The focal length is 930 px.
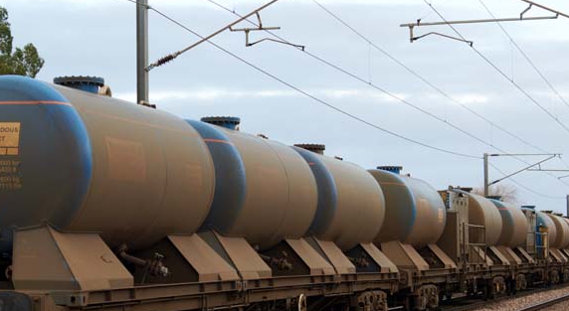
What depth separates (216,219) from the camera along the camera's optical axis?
44.7 ft

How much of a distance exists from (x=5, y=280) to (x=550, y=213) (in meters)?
40.2

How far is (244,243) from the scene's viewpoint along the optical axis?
46.8ft

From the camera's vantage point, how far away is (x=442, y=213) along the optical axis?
24613mm

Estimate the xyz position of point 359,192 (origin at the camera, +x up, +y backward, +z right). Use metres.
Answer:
(-0.75, -19.08, 1.54)

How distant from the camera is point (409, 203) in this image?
72.2ft

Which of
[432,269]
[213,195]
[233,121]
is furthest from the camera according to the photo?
[432,269]

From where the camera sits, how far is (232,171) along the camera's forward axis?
1367 cm

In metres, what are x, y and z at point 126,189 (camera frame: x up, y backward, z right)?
(-0.40, -10.89, -1.85)

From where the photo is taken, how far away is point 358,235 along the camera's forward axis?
760 inches

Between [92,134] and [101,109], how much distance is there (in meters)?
0.67

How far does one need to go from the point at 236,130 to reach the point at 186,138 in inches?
119

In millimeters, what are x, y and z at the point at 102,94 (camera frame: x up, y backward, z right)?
(768, -11736, -2297)

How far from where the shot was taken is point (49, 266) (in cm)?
989

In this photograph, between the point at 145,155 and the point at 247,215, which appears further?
the point at 247,215

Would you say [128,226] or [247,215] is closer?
[128,226]

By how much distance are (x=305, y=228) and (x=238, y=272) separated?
354cm

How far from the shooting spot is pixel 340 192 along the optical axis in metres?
18.0

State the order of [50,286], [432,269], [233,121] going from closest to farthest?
[50,286] < [233,121] < [432,269]

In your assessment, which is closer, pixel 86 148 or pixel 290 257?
pixel 86 148

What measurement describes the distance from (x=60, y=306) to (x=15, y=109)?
232cm

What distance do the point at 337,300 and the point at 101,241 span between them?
841 centimetres

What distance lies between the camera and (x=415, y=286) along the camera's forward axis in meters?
22.3
